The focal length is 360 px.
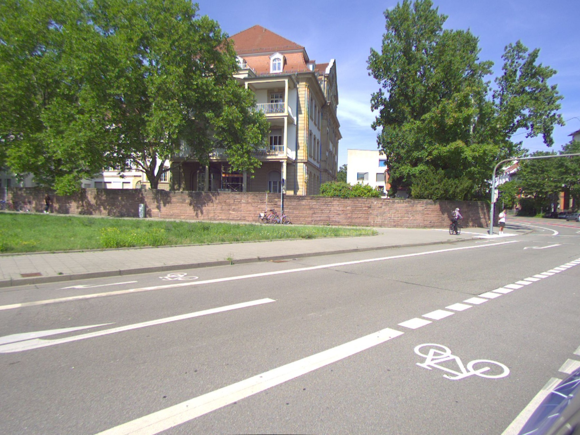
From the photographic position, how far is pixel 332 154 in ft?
197

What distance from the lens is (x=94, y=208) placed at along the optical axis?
103 feet

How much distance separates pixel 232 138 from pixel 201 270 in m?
20.5

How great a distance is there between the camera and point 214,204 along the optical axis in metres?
28.3

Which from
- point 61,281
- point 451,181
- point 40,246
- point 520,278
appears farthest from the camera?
point 451,181

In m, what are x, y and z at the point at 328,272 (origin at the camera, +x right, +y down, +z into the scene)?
(0.95, 1.30, 9.00)

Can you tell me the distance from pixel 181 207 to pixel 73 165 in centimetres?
891

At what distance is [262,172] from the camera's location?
40.8m

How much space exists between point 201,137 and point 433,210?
776 inches

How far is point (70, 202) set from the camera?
32201 mm

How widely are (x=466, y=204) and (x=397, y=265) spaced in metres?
25.4

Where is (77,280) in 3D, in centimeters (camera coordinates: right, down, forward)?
(-439, 124, 724)

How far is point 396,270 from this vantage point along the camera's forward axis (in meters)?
9.51

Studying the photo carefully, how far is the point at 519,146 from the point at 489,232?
8712 mm

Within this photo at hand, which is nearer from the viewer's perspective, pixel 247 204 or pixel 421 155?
pixel 247 204

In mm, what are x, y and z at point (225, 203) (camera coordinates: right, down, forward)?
(-5099, -1076, 28160)

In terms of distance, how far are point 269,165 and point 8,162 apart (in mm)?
24066

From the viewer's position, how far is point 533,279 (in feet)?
28.1

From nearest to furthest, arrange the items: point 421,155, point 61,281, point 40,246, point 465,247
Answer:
1. point 61,281
2. point 40,246
3. point 465,247
4. point 421,155

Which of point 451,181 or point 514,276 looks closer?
point 514,276

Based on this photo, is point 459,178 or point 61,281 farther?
point 459,178

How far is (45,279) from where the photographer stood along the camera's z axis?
708cm

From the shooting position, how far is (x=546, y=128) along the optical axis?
2917 cm
